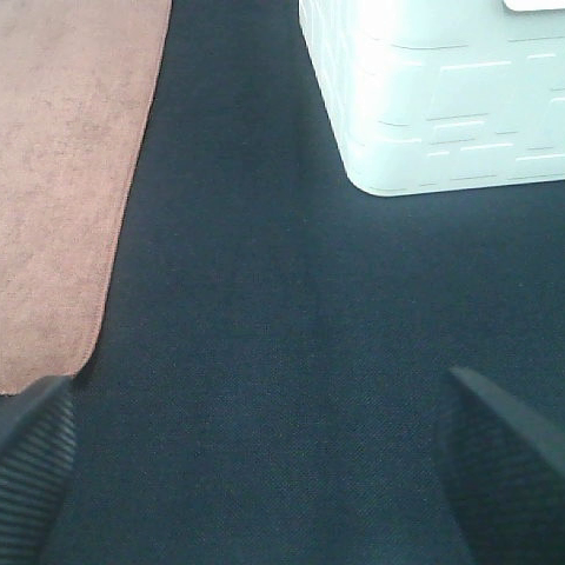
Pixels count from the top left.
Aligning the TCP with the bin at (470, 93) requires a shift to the right.
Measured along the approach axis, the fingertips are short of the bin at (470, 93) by 31.4 centimeters.
